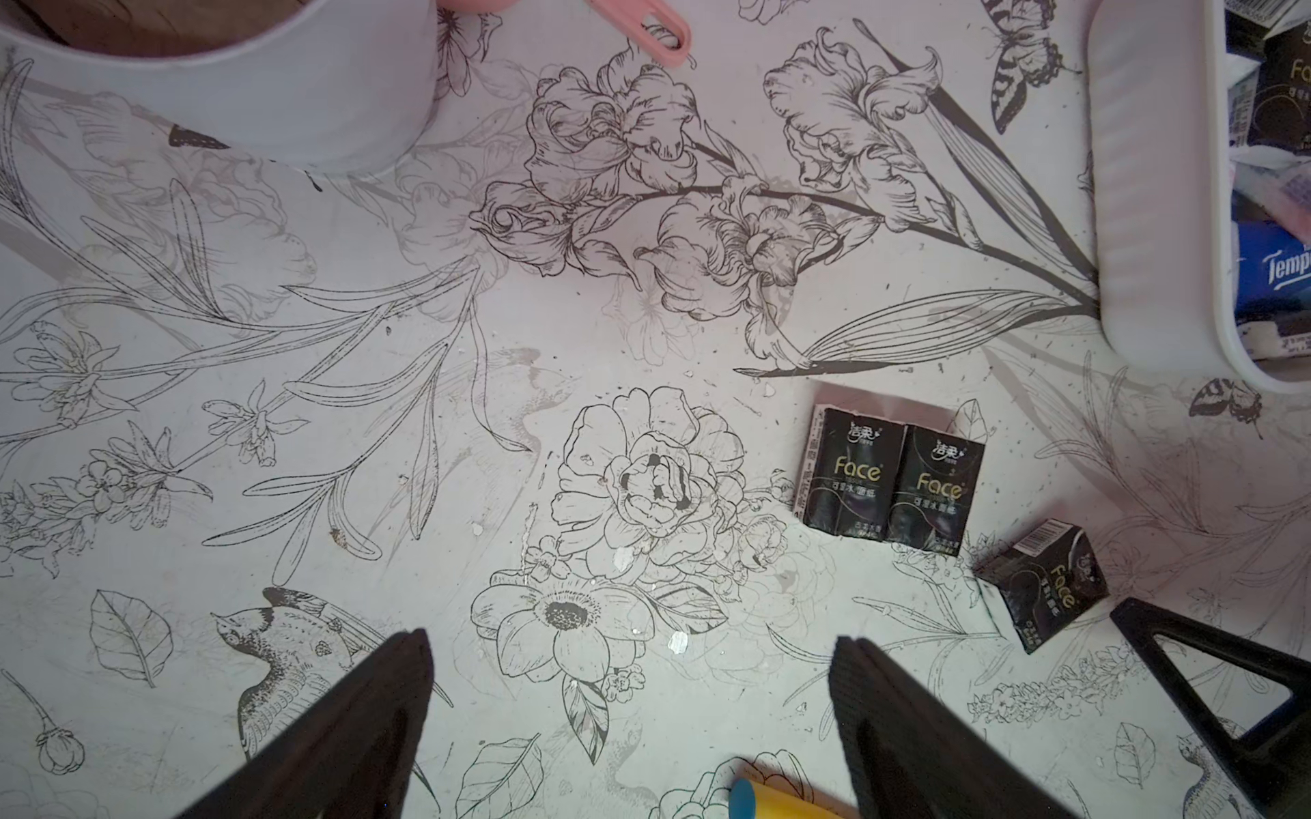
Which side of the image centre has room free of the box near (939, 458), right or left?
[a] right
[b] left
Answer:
[b]
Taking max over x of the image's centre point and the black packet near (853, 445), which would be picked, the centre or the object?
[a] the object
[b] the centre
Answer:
[a]
